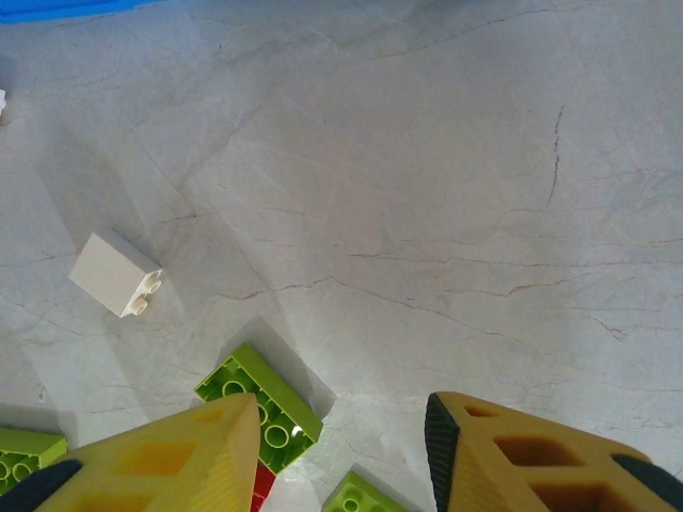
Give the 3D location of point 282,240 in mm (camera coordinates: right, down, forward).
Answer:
(-29, -9, 224)

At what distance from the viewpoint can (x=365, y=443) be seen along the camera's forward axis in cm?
23.4

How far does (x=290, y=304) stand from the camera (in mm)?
228

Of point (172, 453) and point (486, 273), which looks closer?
point (172, 453)

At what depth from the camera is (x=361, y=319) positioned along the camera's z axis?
0.733 feet

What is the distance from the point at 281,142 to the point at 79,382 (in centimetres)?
19.4

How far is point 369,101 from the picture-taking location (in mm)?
206

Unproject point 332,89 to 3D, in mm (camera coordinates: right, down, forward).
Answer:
(-2, -84, 208)

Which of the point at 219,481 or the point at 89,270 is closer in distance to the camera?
the point at 219,481

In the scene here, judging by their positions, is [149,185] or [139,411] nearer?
[149,185]

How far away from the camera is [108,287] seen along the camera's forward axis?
0.746 ft

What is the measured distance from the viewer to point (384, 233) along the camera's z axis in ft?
0.704

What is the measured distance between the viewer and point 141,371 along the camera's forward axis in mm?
250

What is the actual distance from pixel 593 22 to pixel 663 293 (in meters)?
0.130

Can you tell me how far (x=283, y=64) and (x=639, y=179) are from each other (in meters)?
0.179

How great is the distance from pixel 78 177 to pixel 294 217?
129mm

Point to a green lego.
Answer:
[261, 411]

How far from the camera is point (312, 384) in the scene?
23.4 centimetres
